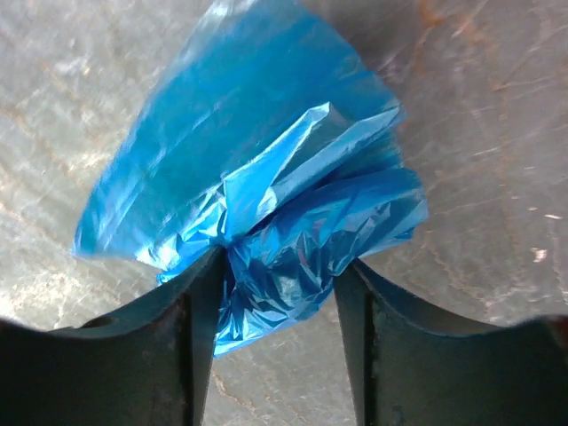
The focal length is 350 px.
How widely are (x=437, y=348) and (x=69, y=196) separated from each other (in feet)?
0.462

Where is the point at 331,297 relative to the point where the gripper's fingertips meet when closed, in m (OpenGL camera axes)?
(0.027, -0.025, -0.028)

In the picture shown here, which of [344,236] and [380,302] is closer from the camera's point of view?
[380,302]

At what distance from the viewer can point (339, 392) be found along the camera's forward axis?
0.222 meters

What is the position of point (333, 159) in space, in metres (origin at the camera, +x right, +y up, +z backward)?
(0.016, 0.017, -0.109)

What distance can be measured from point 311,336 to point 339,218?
10.4 cm

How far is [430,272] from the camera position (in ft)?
0.574

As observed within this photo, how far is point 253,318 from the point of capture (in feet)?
0.431

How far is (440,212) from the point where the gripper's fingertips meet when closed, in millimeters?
76

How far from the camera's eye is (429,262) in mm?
171

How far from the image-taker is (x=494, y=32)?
0.392 ft

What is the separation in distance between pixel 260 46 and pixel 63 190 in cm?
9.5

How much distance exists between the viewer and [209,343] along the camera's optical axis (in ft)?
0.400

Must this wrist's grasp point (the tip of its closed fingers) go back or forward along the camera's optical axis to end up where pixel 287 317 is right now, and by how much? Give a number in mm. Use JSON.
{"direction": "back", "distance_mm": 20}

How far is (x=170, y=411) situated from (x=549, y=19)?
16.8 cm

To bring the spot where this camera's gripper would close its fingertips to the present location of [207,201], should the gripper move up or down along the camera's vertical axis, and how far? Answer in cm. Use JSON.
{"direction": "up", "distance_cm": 2.2}

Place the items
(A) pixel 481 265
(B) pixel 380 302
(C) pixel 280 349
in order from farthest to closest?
(C) pixel 280 349 > (A) pixel 481 265 > (B) pixel 380 302

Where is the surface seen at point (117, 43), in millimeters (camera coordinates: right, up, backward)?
(-54, 55, -112)

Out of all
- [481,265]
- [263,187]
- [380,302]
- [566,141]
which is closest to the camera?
[380,302]

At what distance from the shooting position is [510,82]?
0.129 meters

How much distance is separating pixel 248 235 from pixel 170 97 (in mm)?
52

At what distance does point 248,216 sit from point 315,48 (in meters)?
0.056

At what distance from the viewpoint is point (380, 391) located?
0.277ft

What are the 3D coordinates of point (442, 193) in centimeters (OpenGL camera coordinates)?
(7.0, 0.9, -15.2)

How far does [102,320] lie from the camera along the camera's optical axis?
0.252 feet

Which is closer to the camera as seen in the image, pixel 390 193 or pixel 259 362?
pixel 390 193

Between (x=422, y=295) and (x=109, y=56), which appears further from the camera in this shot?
(x=422, y=295)
